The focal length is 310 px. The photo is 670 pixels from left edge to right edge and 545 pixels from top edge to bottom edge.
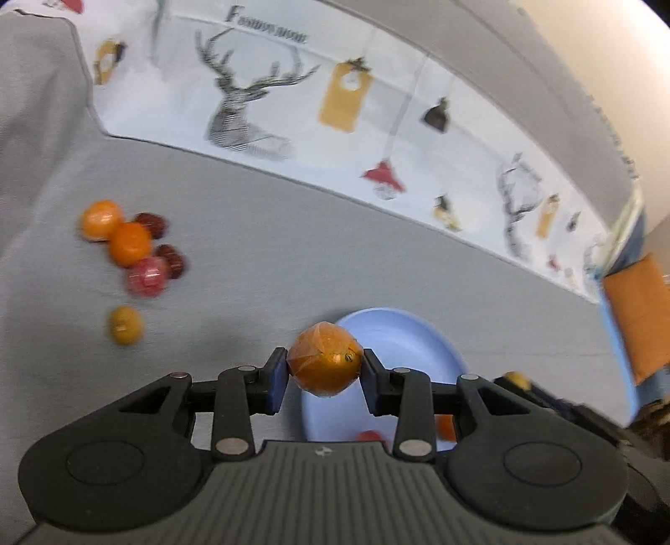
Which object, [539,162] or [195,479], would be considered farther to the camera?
[539,162]

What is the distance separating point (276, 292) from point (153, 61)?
398 millimetres

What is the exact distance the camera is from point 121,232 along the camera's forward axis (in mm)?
213

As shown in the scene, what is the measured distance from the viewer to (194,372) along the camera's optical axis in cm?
21.4

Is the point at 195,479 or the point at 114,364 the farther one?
the point at 114,364

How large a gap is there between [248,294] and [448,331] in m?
0.253

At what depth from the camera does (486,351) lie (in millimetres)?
392

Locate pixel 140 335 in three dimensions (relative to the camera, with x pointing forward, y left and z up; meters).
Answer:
(0.206, 0.142, -0.042)

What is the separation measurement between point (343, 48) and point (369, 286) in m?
0.371

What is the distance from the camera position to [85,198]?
235mm

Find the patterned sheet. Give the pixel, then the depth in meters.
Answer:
(348, 109), 0.439 meters

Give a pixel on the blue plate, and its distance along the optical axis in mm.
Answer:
[423, 335], 323 mm

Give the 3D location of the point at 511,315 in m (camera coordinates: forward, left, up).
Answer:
(0.479, -0.327, -0.062)

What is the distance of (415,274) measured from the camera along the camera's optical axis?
0.405 meters

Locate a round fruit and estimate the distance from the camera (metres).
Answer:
(325, 359), 0.133 metres

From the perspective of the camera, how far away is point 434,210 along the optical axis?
1.711ft

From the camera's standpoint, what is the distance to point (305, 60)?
0.390 meters

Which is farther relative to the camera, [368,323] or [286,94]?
[286,94]

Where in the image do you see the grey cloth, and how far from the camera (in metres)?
(260, 268), 0.297 metres

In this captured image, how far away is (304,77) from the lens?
0.402 meters

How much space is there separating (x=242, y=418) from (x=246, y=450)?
0.014 meters
